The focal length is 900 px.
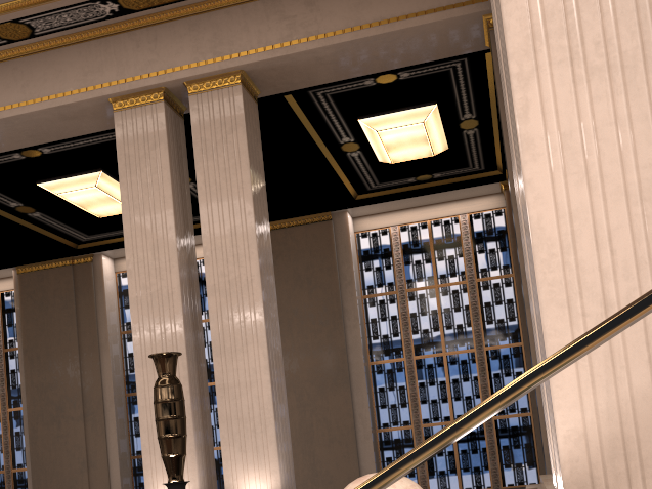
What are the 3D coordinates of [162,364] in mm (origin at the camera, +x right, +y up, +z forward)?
(-1750, -1268, 9499)

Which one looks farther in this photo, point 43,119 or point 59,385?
point 59,385

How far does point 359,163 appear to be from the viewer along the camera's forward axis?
52.1 ft

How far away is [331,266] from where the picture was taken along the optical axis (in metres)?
17.7

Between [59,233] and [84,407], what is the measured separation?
362 cm

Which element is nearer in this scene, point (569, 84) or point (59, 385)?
point (569, 84)

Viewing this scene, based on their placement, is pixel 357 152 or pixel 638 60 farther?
pixel 357 152

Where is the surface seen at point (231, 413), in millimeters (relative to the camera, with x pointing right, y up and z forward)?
(-1127, -2012, 10628)

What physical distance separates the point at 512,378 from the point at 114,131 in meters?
8.82

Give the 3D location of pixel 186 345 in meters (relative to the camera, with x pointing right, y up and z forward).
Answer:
(-1.71, -1.24, 10.98)

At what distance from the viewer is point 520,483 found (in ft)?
54.8

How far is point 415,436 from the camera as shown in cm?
1730

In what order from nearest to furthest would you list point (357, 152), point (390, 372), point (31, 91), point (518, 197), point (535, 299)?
1. point (535, 299)
2. point (518, 197)
3. point (31, 91)
4. point (357, 152)
5. point (390, 372)

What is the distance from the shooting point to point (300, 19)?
11.3 metres

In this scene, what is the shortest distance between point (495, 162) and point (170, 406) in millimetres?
9251

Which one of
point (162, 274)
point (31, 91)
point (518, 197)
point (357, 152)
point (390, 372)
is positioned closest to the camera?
point (518, 197)

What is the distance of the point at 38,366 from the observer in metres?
18.7

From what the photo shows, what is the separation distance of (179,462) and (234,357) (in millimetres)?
1831

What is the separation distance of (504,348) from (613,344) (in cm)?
1391

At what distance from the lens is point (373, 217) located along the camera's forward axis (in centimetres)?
1842

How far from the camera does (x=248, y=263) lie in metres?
11.0

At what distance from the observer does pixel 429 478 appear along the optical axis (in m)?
17.1

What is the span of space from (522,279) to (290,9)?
4286 mm
